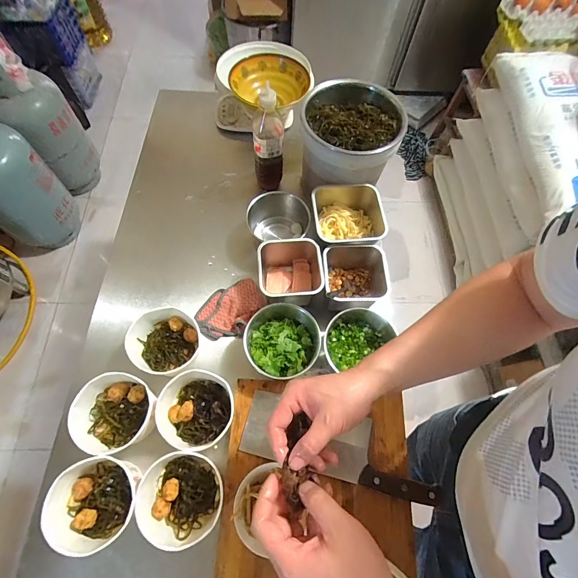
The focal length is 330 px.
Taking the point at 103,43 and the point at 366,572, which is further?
the point at 103,43

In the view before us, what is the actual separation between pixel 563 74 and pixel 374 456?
1.578 m

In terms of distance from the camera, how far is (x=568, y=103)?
1.180 m

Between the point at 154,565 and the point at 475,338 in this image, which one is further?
the point at 154,565

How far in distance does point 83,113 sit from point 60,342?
1324 millimetres

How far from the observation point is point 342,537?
29.6 cm

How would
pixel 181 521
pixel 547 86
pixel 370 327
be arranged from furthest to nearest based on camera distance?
1. pixel 547 86
2. pixel 370 327
3. pixel 181 521

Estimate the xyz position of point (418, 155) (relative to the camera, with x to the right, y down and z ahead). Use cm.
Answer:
(80.2, -82.7, 202.8)

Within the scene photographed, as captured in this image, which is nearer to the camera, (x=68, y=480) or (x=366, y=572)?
(x=366, y=572)

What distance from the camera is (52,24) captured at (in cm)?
155.3

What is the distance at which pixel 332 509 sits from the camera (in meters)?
0.314

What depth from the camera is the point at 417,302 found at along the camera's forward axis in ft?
5.212

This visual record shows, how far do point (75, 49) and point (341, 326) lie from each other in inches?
82.38

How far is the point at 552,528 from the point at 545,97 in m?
1.522

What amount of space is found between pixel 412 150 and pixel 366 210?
1.589m

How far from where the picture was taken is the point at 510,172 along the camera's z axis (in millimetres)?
1477

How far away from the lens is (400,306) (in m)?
1.580

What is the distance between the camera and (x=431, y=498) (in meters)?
0.511

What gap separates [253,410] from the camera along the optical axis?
0.572m

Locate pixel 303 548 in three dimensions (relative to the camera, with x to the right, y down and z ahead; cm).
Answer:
(1.3, 23.7, 29.9)

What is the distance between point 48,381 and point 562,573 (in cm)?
168.7

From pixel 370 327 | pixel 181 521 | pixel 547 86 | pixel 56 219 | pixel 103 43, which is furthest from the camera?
pixel 103 43

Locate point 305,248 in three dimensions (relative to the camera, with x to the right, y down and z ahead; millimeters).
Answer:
(33, -81, 656)
